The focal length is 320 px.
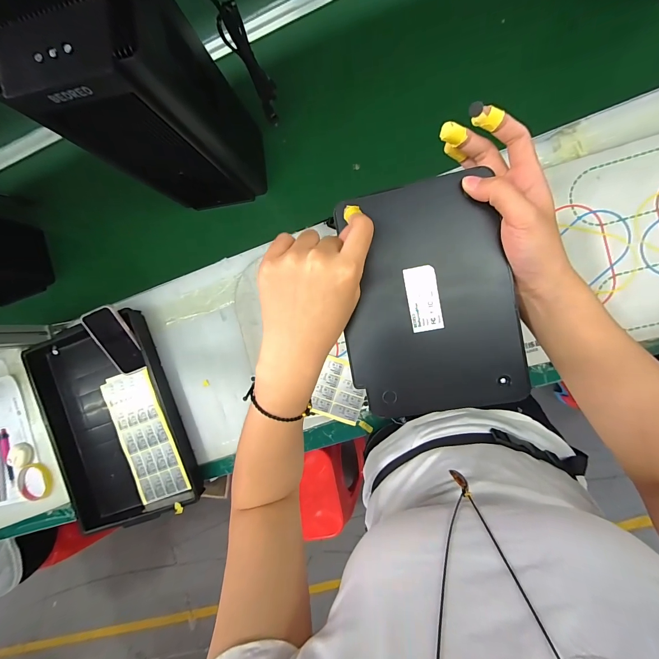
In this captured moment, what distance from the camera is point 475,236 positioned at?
0.26 m

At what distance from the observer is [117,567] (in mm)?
1549

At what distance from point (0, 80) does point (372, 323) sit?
473 mm

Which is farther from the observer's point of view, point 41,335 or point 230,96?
point 41,335

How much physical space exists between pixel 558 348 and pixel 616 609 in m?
0.18

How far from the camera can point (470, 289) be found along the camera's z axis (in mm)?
260

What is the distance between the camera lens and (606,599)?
17.4 centimetres

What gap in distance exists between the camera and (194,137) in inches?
17.88

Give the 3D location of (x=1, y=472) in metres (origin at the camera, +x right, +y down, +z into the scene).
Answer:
(-0.778, 0.340, 0.753)

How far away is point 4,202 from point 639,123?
3.966 ft

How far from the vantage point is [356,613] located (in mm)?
209

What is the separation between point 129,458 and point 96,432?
12.1 centimetres

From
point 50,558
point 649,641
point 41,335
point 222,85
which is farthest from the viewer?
point 50,558

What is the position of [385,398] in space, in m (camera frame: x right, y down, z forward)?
(0.049, 0.060, 0.276)

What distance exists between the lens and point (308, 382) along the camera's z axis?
0.26 meters

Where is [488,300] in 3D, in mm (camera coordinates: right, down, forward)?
(129, -24, 258)

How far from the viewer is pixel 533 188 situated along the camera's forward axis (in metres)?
0.24

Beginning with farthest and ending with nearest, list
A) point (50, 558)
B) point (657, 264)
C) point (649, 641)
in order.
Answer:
point (50, 558)
point (657, 264)
point (649, 641)

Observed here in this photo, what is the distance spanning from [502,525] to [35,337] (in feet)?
3.13

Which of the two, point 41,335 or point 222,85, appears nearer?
point 222,85

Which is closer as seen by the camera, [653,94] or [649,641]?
[649,641]

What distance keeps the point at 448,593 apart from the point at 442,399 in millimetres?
129

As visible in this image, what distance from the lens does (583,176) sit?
554mm
